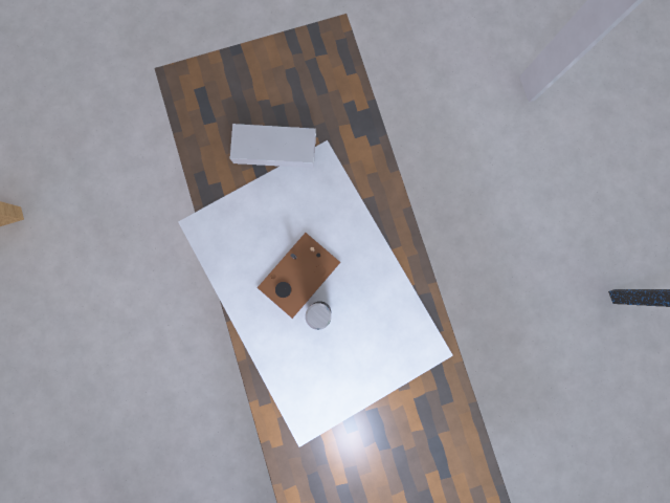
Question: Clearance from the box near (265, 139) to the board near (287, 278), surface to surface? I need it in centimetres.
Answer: About 15.9 cm.

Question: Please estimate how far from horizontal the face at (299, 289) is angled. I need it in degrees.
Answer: About 0°.

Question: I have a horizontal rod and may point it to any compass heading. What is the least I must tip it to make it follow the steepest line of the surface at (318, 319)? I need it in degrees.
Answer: About 0°.

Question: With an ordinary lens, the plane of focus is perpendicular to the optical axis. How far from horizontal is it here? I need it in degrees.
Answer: About 6°.

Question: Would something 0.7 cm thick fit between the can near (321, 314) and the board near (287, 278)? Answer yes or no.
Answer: Yes.

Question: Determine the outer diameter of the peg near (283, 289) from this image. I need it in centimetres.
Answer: About 3.7 cm.

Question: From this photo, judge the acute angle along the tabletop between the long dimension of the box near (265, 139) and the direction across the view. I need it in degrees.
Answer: About 3°.

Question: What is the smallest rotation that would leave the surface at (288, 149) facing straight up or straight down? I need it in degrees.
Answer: About 0°.

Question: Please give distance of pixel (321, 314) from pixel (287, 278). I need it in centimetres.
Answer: About 16.7 cm.

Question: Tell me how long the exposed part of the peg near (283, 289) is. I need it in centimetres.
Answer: About 0.9 cm.

